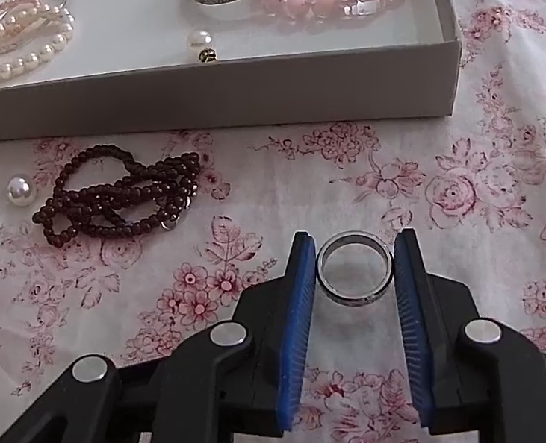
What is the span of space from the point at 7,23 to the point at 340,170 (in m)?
0.268

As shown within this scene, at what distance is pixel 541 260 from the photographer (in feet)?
0.399

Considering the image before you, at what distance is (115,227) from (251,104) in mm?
65

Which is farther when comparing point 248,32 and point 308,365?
point 248,32

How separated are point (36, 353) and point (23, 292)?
0.084ft

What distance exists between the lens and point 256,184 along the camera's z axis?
0.521 ft

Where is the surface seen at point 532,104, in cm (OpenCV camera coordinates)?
(9.6, -4.1, 14.7)

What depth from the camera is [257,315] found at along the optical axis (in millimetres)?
93

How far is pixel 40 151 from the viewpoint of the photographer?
0.628ft

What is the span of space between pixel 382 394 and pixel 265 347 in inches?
1.93

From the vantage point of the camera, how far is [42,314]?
0.149 meters

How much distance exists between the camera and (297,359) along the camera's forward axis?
0.290 ft

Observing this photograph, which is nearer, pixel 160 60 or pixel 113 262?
pixel 113 262

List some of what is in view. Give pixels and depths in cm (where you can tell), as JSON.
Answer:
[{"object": "pearl", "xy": [18, 188], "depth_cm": 17.0}, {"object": "ring", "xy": [354, 268]}, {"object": "tray", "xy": [178, 101], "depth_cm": 16.0}, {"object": "beads", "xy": [117, 198], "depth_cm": 16.1}]

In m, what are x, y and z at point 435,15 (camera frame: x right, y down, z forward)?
(0.066, -0.085, 0.168)

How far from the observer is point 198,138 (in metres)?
0.175

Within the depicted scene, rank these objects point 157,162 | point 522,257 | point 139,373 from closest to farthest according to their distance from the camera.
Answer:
point 139,373
point 522,257
point 157,162

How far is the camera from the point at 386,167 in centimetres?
15.1
